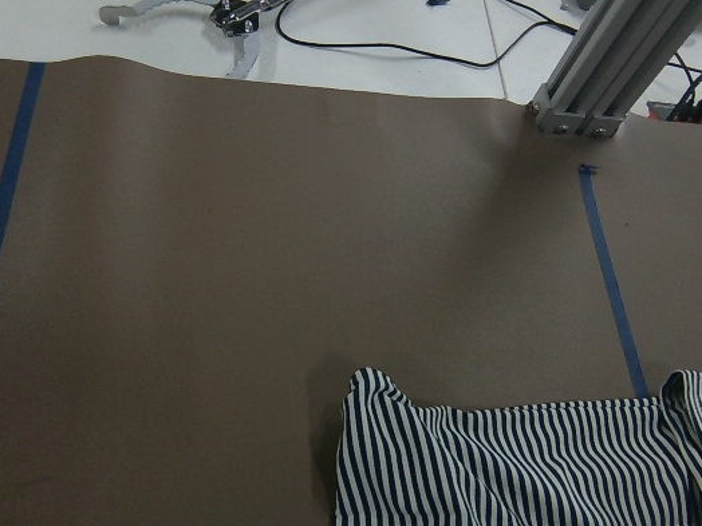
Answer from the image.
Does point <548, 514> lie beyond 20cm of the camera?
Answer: Yes
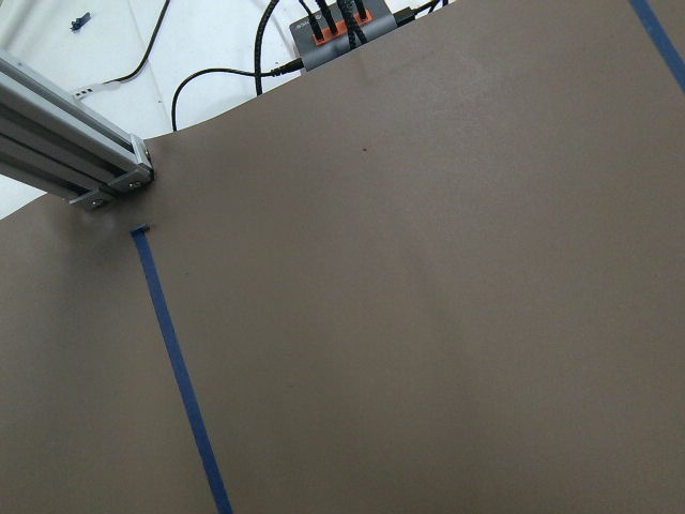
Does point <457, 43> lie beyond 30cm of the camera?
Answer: Yes
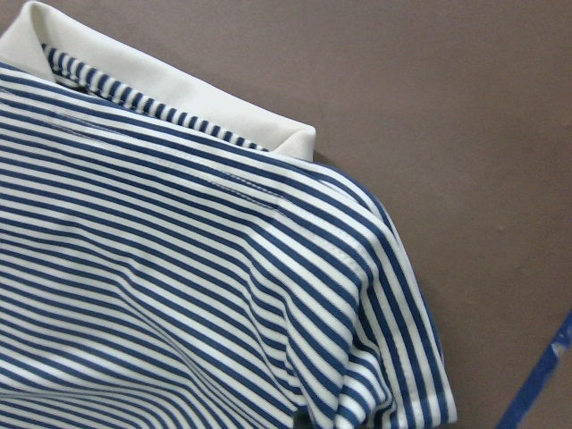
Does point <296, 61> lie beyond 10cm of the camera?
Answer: Yes
